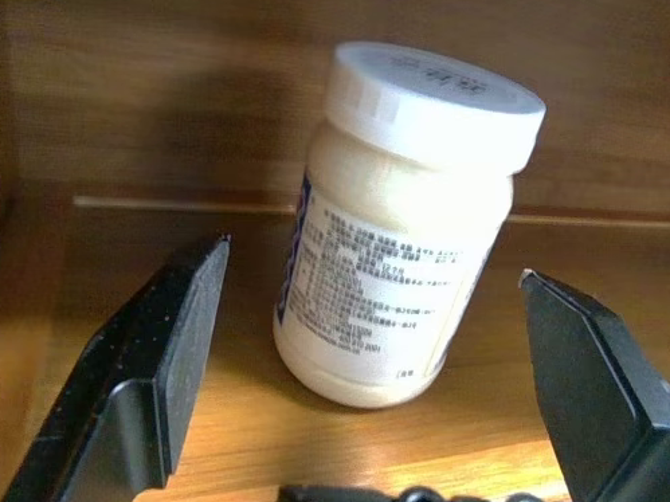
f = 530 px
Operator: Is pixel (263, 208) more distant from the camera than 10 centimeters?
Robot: yes
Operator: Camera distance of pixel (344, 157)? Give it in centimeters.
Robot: 12.8 centimeters
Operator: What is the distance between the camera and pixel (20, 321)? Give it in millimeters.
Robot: 162 millimeters
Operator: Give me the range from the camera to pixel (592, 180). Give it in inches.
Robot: 12.2 inches
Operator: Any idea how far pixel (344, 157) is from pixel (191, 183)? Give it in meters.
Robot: 0.119 meters
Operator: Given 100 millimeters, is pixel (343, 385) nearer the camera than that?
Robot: no
